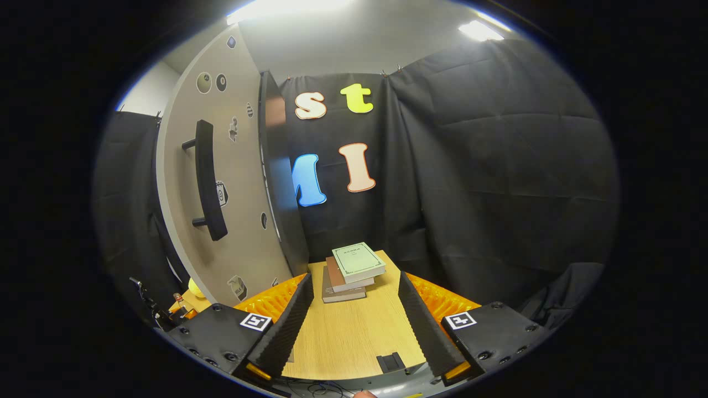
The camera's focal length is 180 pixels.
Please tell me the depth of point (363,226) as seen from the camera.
approx. 99.7 cm

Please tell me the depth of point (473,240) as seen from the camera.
approx. 65.5 cm

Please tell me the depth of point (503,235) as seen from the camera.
approx. 53.3 cm

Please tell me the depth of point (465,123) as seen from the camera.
approx. 56.7 cm

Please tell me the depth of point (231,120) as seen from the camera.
approx. 23.1 cm

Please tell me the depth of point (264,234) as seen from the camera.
approx. 35.8 cm

